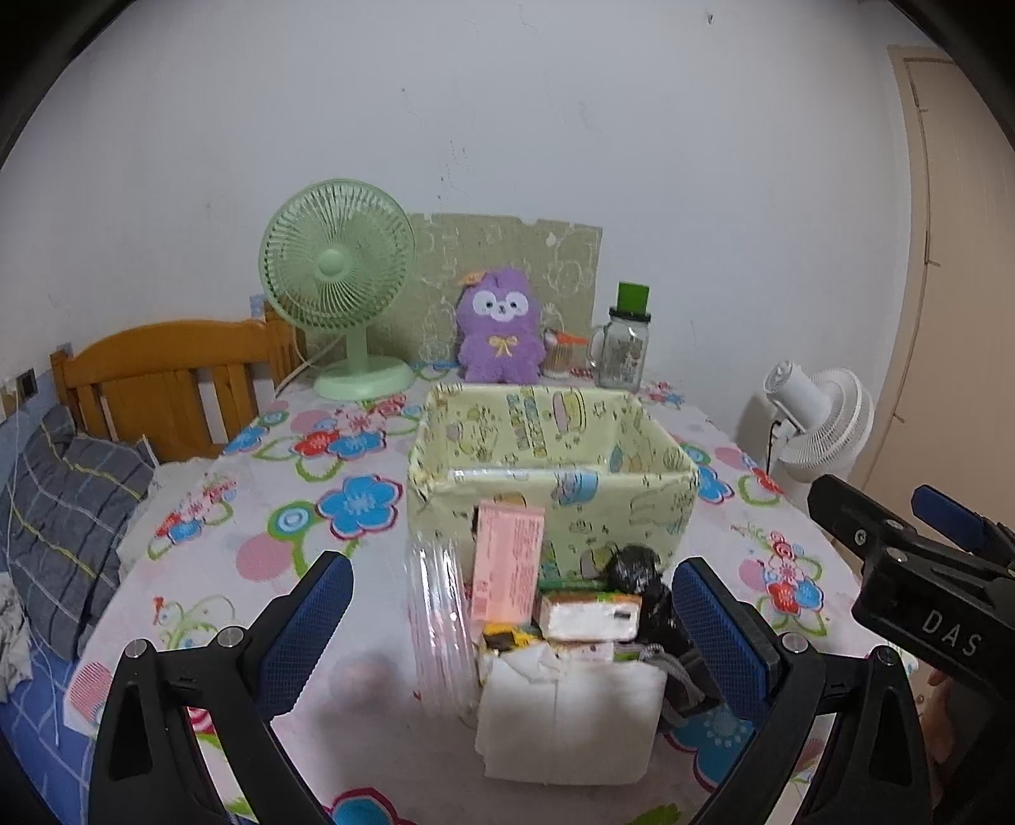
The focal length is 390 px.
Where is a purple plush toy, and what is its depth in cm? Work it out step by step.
Location: (498, 310)
Edge pixels: (460, 329), (538, 325)
Apparent size = sqrt((538 - 460)^2 + (329 - 325)^2) = 78 px
Physical size ≈ 12.8 cm
Distance = focal length * physical size / apparent size = 390 * 12.8 / 78 = 64.0 cm
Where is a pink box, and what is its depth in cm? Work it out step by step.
Location: (509, 537)
Edge pixels: (474, 568), (537, 573)
Apparent size = sqrt((537 - 474)^2 + (573 - 568)^2) = 63 px
Physical size ≈ 3.9 cm
Distance = focal length * physical size / apparent size = 390 * 3.9 / 63 = 24.1 cm
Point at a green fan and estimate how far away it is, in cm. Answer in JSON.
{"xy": [340, 247], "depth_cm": 41.3}
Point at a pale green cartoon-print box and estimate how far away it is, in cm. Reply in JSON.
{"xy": [611, 480], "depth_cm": 23.8}
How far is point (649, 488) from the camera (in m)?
0.243
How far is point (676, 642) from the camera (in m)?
0.216
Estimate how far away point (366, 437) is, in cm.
46.2
